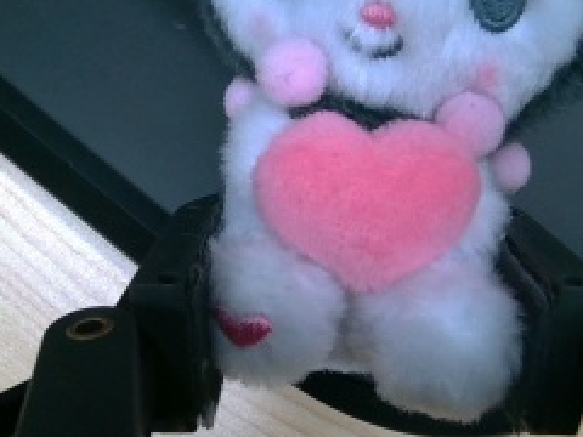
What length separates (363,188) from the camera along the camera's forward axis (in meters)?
0.063

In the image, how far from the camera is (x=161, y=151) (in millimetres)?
168

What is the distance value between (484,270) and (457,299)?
12 millimetres

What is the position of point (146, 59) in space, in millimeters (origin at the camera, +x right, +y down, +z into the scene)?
(-46, -50, 168)

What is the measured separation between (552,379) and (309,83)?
0.053 meters

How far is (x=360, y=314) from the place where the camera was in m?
0.069

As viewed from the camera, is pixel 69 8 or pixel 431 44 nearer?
pixel 431 44

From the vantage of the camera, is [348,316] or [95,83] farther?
[95,83]

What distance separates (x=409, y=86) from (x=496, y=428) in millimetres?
108

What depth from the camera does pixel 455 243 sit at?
69 millimetres

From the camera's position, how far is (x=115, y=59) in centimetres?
16.8

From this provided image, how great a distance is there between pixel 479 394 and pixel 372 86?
0.138 ft

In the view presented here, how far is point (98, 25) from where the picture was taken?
168 millimetres

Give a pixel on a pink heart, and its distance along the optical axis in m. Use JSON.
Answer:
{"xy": [372, 171], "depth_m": 0.063}

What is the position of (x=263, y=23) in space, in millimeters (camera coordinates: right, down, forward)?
(-4, -25, 68)

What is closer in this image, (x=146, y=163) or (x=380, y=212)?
(x=380, y=212)

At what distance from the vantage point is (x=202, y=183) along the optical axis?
0.168m

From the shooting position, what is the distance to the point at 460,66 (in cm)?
6.3
